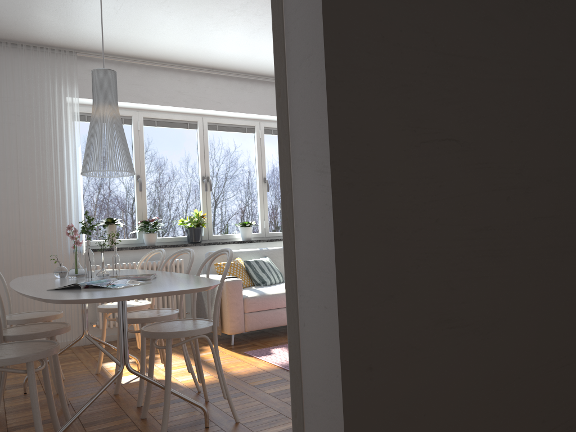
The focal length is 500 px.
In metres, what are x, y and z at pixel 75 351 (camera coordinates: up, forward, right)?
(-1.17, 4.60, -1.96)

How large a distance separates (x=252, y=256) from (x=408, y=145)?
15.7 ft

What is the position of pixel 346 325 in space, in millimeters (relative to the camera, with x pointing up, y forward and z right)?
(-140, 691, 81)

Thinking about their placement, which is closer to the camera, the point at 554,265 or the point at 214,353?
the point at 554,265

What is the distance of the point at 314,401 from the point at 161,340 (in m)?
2.90

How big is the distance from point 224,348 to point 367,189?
12.9 ft

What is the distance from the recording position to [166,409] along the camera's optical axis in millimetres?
2493

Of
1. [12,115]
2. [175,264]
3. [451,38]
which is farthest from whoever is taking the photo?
[175,264]

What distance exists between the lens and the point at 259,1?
4111mm

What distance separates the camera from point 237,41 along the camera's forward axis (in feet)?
16.1

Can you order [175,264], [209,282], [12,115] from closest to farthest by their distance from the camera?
[209,282]
[12,115]
[175,264]

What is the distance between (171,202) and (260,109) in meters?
1.55

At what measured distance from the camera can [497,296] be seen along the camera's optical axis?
0.86 m

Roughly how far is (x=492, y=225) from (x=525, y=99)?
10.2 inches

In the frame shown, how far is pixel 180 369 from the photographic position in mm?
3788

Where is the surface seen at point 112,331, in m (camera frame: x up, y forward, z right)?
(-1.08, 5.04, -1.77)

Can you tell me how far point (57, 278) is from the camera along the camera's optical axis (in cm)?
322

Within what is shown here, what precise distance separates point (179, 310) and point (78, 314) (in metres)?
2.10

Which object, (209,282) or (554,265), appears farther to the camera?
(209,282)

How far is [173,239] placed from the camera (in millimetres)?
5632

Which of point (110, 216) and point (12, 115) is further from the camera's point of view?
point (110, 216)

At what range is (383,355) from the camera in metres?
0.72

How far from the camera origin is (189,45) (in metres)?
4.97
